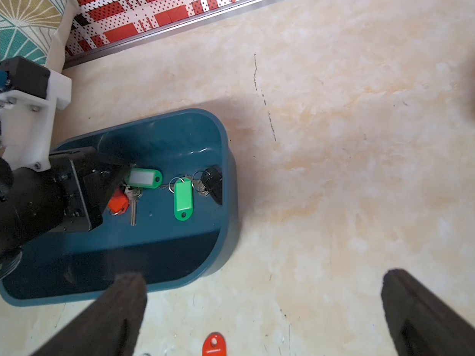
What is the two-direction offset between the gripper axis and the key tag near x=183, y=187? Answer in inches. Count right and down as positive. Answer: -3.8, 3.6
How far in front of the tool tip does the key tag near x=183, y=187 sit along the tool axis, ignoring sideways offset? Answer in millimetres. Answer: 194
